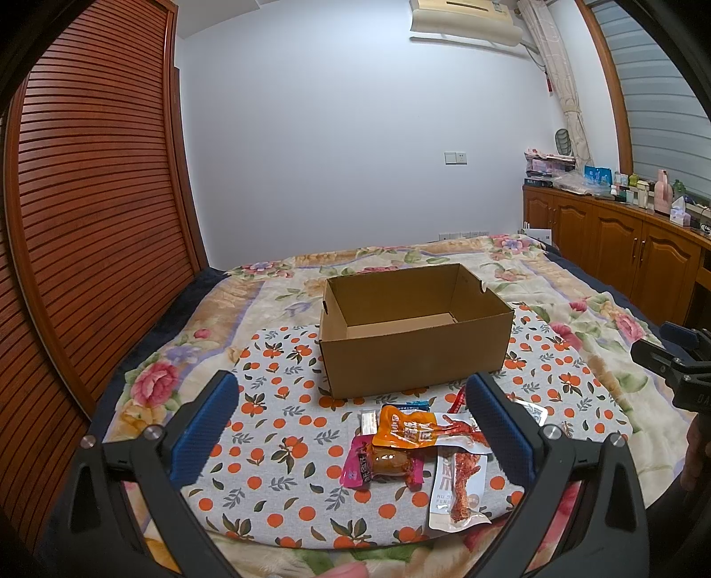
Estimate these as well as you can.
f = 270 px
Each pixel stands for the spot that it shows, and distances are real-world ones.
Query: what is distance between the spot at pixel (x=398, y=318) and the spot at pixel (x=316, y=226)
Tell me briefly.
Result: Straight line: 1457 mm.
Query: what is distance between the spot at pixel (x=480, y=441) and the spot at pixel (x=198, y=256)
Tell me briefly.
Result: Straight line: 1105 mm.
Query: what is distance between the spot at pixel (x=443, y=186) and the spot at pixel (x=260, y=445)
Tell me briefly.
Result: Straight line: 1964 mm.
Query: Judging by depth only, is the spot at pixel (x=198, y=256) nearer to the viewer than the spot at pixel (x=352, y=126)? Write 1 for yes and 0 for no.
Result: 1
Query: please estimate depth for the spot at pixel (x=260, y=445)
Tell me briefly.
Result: 353 mm.
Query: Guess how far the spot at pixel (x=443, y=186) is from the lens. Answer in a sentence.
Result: That's 1819 mm.
